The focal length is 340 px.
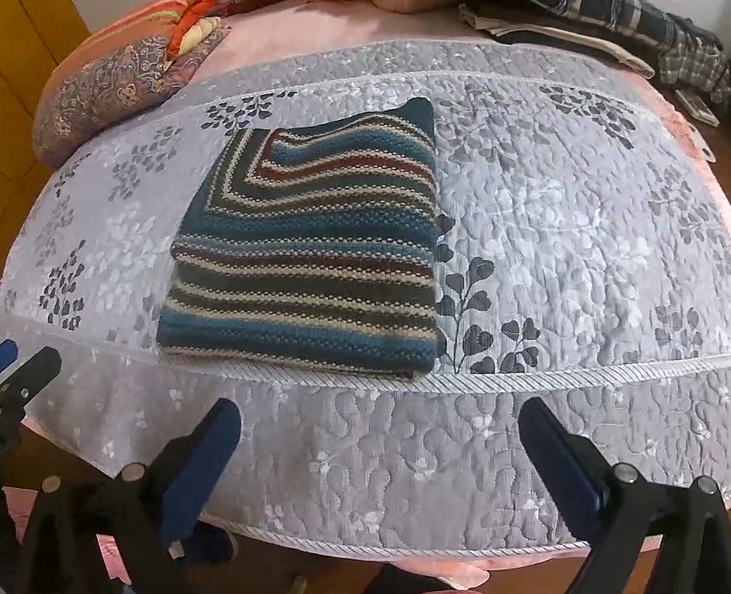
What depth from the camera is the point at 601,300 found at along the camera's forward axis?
273mm

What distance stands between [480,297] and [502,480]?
0.160 metres

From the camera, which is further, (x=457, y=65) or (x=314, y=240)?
(x=457, y=65)

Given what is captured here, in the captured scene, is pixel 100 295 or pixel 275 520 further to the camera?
pixel 100 295

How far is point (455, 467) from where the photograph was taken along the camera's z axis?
0.235m

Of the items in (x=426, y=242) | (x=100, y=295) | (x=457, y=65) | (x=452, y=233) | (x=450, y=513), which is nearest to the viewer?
(x=450, y=513)

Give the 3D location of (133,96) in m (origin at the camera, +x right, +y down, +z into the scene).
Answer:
(-0.547, -0.473, 0.555)

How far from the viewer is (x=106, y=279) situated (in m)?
0.411

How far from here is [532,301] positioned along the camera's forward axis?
28.7cm

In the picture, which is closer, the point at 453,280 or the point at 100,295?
the point at 453,280

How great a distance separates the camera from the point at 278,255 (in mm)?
288

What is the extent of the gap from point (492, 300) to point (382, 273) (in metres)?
0.106

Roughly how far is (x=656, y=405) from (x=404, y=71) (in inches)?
24.27

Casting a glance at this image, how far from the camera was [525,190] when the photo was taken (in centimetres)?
36.0

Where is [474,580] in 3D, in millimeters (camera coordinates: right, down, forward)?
(132, 352, 299)

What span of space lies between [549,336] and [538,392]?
0.053 metres

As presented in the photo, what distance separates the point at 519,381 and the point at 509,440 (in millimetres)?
50

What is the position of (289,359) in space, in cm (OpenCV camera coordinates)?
(-6.1, 5.0, 26.6)

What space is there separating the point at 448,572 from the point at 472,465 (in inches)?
7.24

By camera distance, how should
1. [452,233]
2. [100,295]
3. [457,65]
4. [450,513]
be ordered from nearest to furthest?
[450,513]
[452,233]
[100,295]
[457,65]

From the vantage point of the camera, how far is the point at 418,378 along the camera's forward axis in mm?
274

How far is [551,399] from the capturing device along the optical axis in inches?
9.59

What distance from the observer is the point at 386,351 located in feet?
0.836
